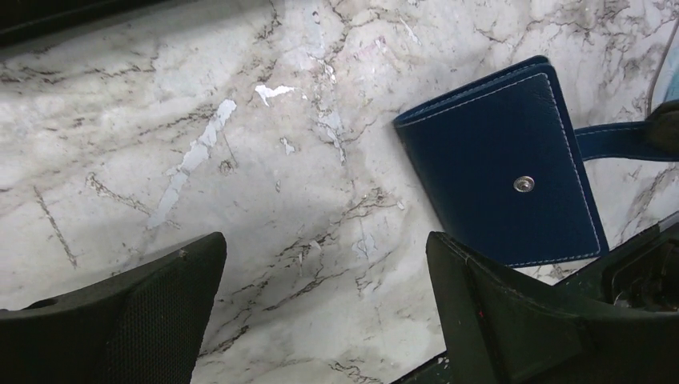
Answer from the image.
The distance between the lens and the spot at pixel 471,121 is 6.5 inches.
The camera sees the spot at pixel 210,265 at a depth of 5.1 inches.
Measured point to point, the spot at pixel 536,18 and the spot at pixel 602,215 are 7.1 inches apart.
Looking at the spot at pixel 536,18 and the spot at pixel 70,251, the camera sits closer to the spot at pixel 70,251.
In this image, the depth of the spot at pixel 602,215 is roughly 11.8 inches.
